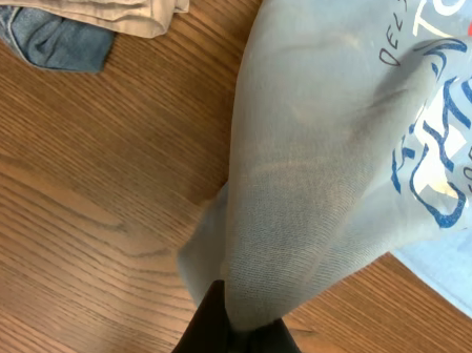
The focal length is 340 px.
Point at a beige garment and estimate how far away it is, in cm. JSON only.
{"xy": [131, 11], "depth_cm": 19.5}
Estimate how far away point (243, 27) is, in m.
0.24
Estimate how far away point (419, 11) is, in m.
0.24
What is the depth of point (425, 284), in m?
0.29
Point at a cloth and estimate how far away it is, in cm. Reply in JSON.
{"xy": [57, 42], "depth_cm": 20.8}
